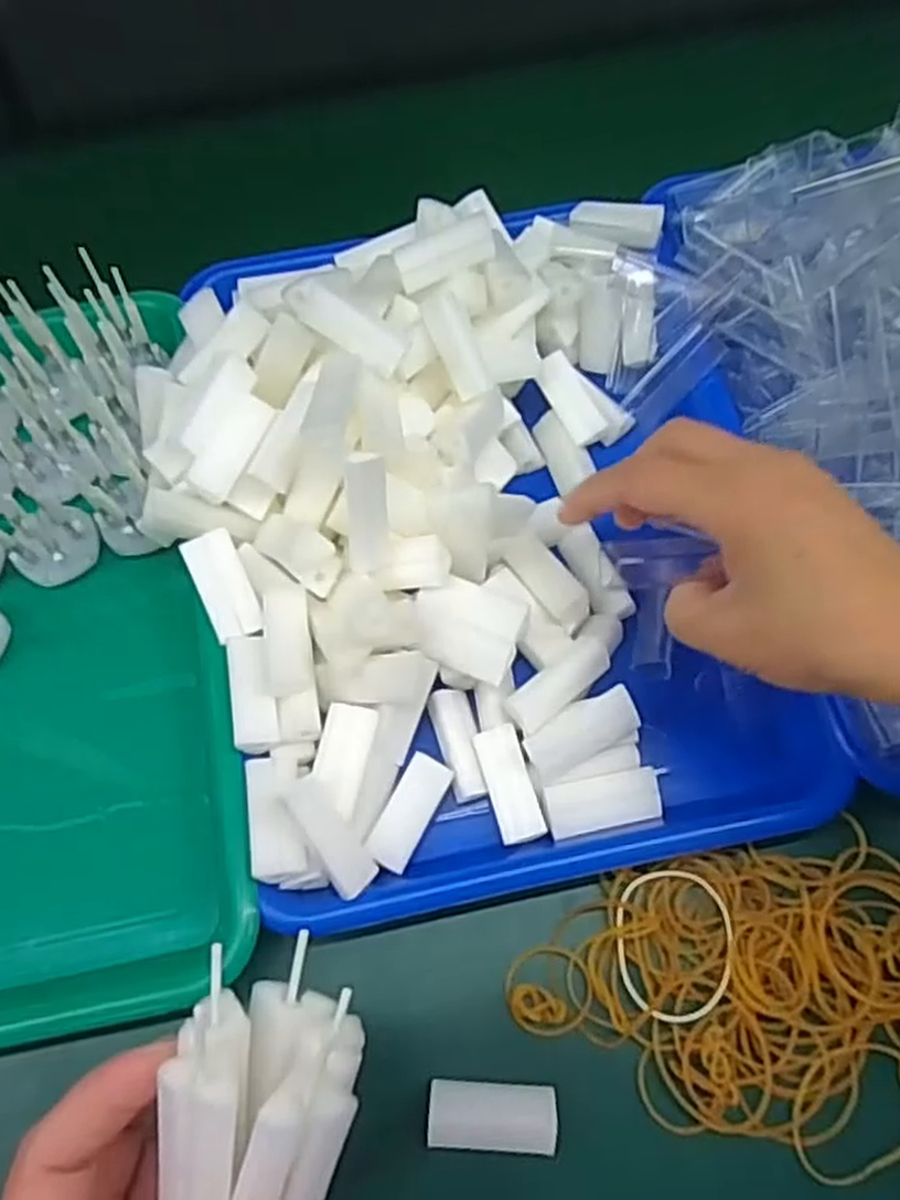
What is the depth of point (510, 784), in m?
0.34
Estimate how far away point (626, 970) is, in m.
0.32
